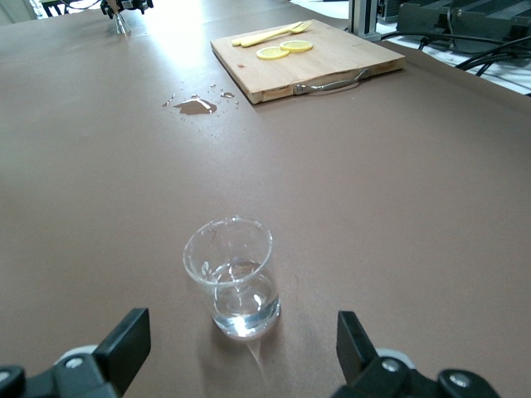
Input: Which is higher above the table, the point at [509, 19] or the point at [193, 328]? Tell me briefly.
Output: It's the point at [509, 19].
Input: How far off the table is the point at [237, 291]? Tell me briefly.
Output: It's 0.030 m up.
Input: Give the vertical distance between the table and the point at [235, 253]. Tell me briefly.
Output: Its height is 0.015 m.
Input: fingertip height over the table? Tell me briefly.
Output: The tips are 0.036 m up.
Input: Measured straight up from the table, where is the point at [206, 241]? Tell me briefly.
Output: It's 0.031 m up.
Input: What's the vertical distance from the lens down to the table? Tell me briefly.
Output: It's 0.186 m up.
